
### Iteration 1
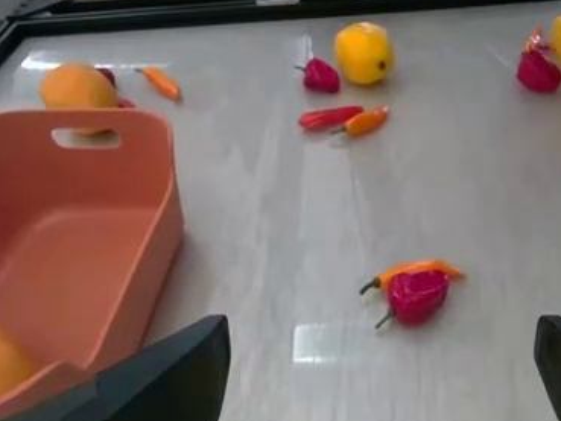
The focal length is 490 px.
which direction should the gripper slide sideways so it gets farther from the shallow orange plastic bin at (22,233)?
Right.
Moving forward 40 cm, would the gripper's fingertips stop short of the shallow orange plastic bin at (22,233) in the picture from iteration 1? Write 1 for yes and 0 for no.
0

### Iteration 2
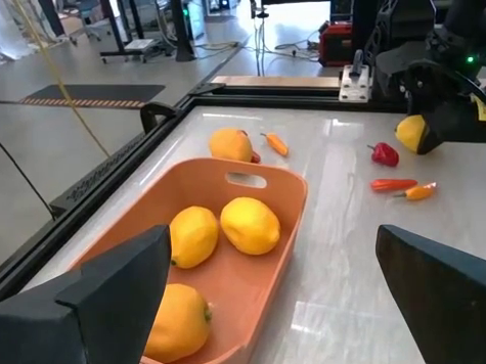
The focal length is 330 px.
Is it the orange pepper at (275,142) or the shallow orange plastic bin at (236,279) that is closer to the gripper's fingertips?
The shallow orange plastic bin.
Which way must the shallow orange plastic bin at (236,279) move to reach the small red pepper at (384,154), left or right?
Right.

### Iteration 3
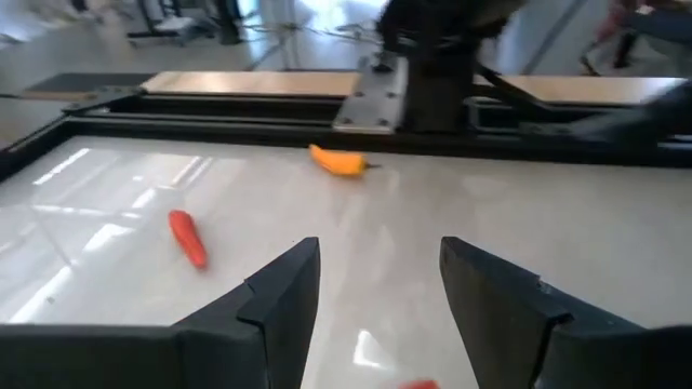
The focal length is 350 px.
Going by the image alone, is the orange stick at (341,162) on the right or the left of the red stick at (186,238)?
Right.
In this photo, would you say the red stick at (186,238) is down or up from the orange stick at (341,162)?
Down.
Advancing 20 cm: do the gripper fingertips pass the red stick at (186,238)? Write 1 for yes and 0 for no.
1
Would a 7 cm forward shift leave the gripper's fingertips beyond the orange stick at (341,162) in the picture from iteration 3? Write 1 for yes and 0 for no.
0
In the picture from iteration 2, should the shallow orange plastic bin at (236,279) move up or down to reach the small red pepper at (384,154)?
Up.
